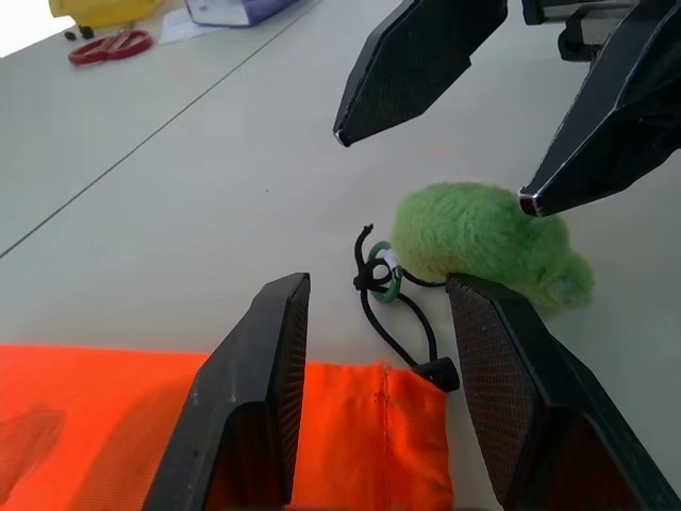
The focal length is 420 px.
[request] Am I right that the surface at (116, 30) is closer to the camera than the surface at (114, 77), or not?
[reply] No.
[request] distance camera the surface at (122, 474)
[reply] 4.1 inches.
[request] Work out how far the surface at (284, 446) is from the camera's viewpoint.
[reply] 2.6 inches.
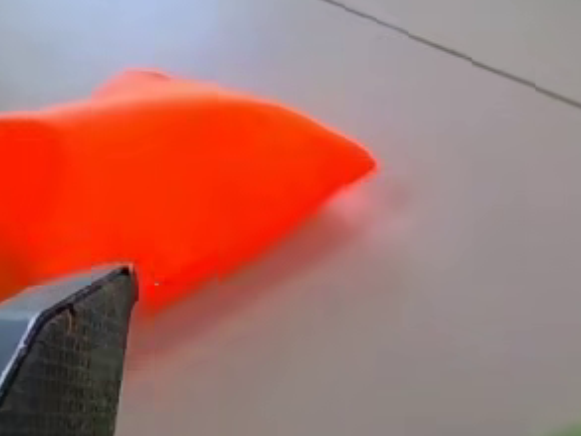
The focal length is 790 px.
[request] Am I right that the surface at (578, 133) is closer to the camera than the surface at (203, 6), or not?
[reply] Yes.
[request] distance camera the surface at (236, 104)
[reply] 10.9 inches.
[request] Work out how far the surface at (306, 278) is from the camera's viewpoint.
[reply] 10.7 inches.
